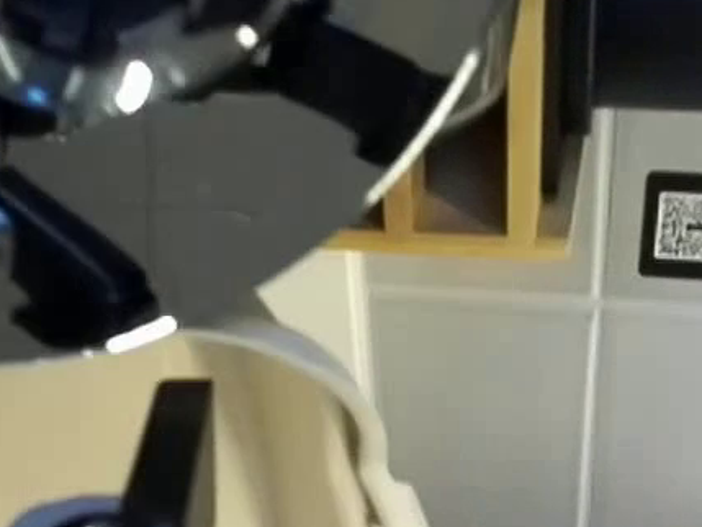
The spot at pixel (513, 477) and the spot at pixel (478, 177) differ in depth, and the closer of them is the spot at pixel (478, 177).
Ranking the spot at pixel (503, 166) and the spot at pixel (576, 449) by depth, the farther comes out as the spot at pixel (576, 449).
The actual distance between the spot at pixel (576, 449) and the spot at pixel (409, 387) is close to 3.2 inches.
